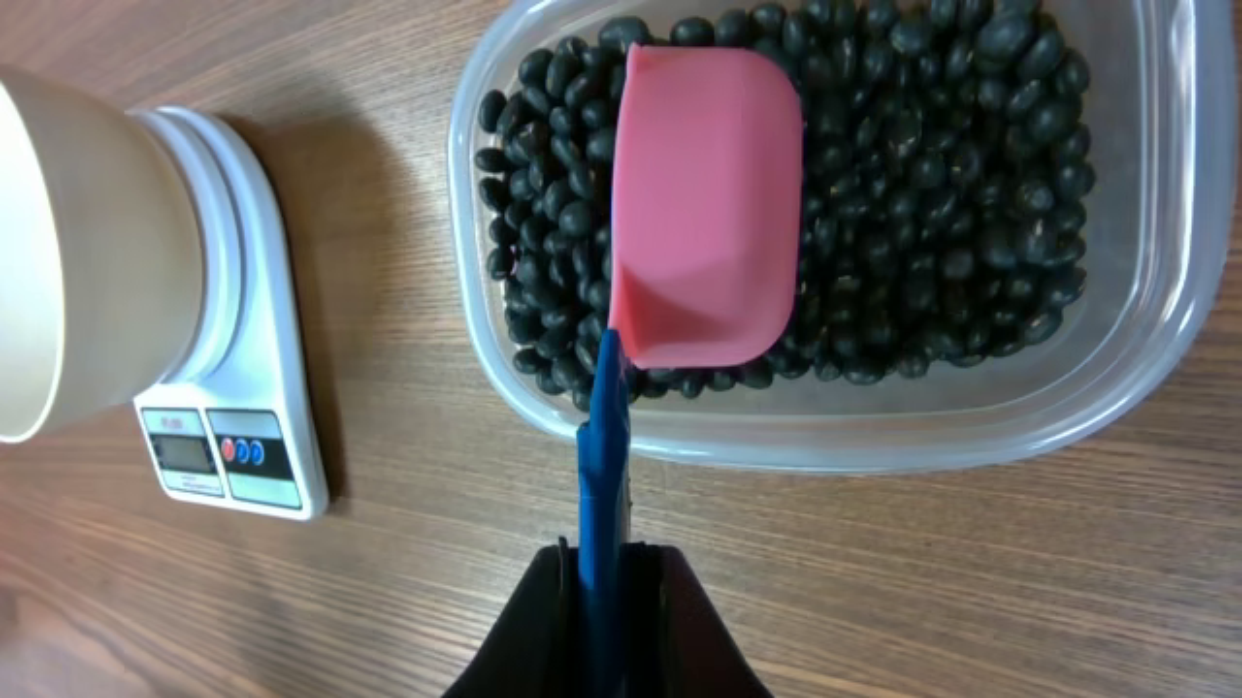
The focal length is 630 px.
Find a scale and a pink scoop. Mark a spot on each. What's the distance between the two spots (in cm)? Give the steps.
Scale: pixel (226, 423), depth ~ 33.7 cm
Pink scoop: pixel (709, 128), depth ~ 12.5 cm
Offset in the image plane ~ 24.4 cm
Depth offset = 33.7 - 12.5 = 21.2 cm
Total distance = sqrt(offset in the image plane**2 + depth offset**2) = sqrt(24.4**2 + 21.2**2) = 32.3 cm
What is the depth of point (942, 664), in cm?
19.8
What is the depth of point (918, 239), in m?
0.16
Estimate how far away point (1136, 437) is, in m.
0.17
